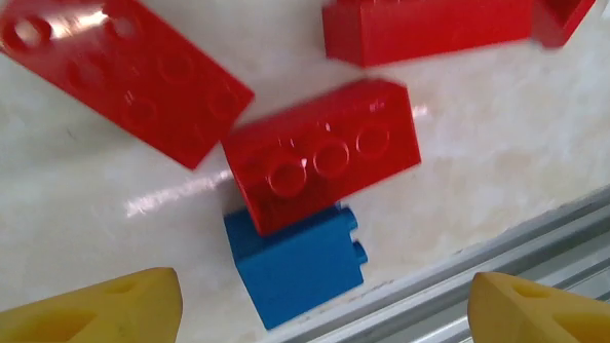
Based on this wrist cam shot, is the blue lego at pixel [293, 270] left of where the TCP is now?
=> Yes
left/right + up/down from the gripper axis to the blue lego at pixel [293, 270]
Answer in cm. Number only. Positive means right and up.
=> (-1.1, -2.6)
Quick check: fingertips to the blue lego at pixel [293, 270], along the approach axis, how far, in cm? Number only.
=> 3.4
